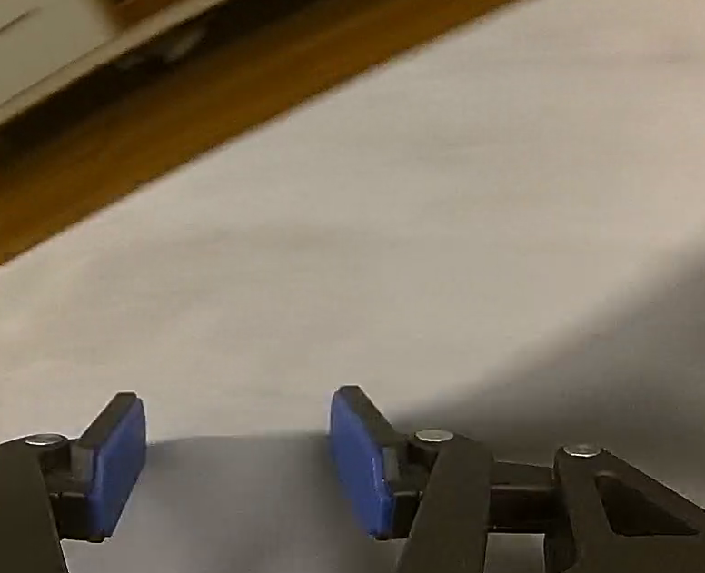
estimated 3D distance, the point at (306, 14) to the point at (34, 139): 2.3 feet
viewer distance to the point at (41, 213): 4.0 feet
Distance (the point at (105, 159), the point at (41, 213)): 0.6 feet
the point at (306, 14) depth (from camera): 4.4 feet
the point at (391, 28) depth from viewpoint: 3.9 feet
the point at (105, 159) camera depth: 4.1 feet
